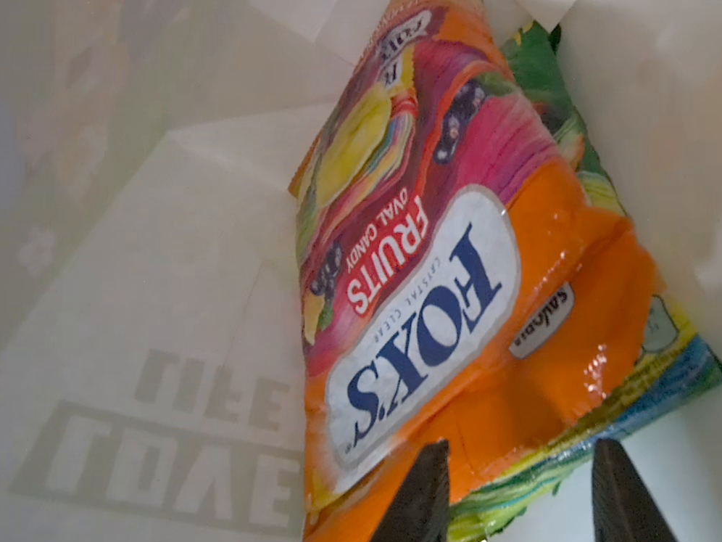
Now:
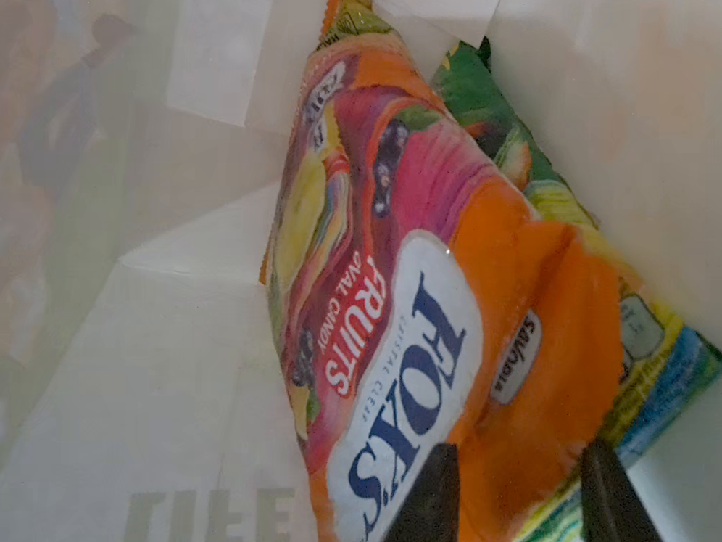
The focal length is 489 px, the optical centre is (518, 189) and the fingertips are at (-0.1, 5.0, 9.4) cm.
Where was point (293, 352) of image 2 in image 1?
[317, 263]
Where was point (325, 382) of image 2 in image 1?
[344, 298]
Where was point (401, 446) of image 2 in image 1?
[408, 372]
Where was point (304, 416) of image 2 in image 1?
[315, 323]
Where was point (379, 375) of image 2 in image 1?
[400, 305]
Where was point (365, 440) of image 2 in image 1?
[371, 359]
